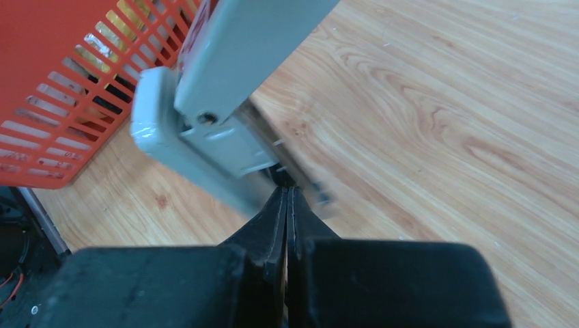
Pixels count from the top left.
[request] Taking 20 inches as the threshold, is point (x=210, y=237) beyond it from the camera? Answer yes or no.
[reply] No.
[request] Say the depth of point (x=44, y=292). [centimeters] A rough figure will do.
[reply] 31 centimeters.
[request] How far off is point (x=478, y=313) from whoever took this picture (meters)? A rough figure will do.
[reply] 0.03 meters.
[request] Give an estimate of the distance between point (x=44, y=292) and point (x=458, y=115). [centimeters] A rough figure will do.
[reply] 46 centimeters.
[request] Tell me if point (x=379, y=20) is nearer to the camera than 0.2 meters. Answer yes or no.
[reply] No.
